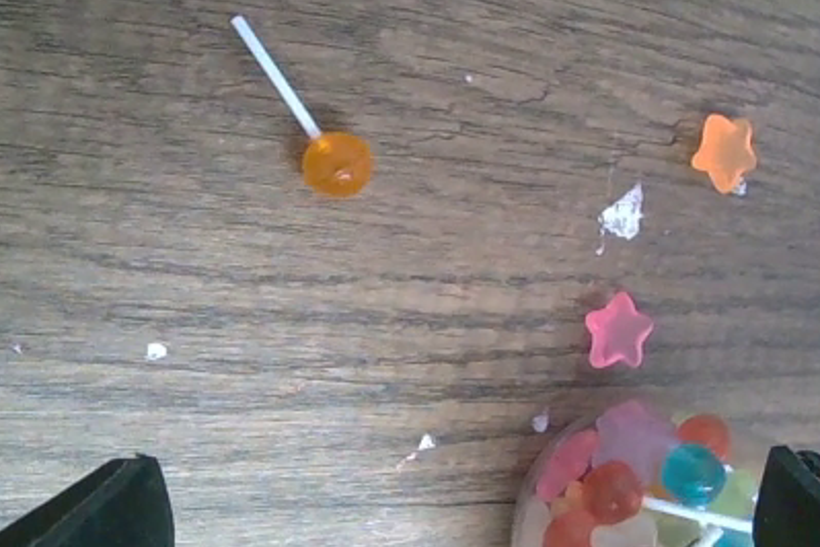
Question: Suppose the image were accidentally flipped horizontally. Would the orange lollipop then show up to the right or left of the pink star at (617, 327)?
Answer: Right

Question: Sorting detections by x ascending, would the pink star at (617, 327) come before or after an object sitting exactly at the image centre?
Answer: After

